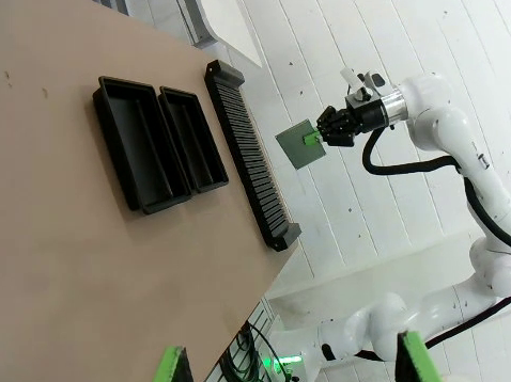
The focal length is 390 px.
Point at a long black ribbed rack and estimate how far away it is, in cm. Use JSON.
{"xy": [223, 78], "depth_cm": 87.8}
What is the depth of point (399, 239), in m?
2.05
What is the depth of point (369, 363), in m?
2.12
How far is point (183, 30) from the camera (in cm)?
208.8
